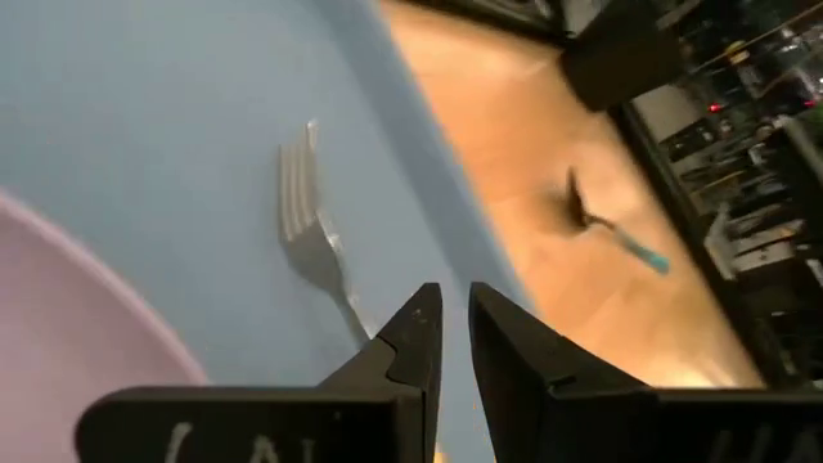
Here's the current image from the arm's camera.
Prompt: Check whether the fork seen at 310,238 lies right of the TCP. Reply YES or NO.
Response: NO

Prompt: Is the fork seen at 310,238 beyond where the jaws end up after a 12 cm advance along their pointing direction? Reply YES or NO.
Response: NO

